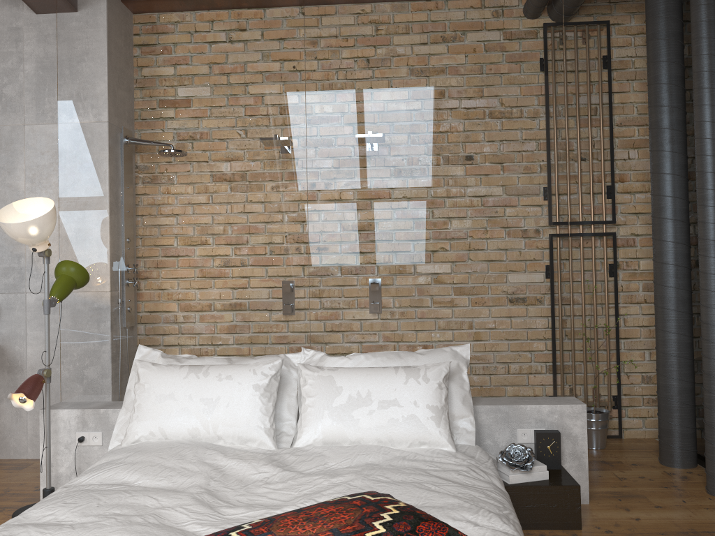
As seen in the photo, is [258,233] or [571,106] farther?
[571,106]

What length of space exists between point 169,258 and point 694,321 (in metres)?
3.16

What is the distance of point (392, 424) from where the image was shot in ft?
8.90

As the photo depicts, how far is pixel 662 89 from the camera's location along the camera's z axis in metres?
3.68

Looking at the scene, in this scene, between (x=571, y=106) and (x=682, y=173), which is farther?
(x=571, y=106)

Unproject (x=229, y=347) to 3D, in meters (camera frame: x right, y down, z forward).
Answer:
(-0.71, 0.44, 3.41)

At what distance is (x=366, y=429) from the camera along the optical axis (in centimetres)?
271

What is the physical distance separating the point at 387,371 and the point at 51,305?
1726 millimetres

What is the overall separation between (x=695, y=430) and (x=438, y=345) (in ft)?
5.50

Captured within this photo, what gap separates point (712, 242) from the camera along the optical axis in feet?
10.4

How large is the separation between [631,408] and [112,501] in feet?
11.6

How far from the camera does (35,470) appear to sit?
386cm

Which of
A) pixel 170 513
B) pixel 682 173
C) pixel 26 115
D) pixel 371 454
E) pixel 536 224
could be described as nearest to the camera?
pixel 170 513

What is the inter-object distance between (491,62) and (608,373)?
209 cm

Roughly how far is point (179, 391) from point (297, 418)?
0.65 m

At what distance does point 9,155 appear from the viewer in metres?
4.16

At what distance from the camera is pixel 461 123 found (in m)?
3.36

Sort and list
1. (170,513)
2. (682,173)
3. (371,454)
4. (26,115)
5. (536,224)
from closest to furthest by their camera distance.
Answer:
(170,513)
(371,454)
(536,224)
(682,173)
(26,115)

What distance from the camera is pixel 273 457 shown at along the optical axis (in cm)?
258

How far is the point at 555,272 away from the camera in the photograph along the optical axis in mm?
3318

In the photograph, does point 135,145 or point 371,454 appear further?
point 135,145

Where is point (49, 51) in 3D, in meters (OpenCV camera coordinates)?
(-2.07, -1.45, 4.16)

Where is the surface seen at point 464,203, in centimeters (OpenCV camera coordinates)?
(58, -35, 335)
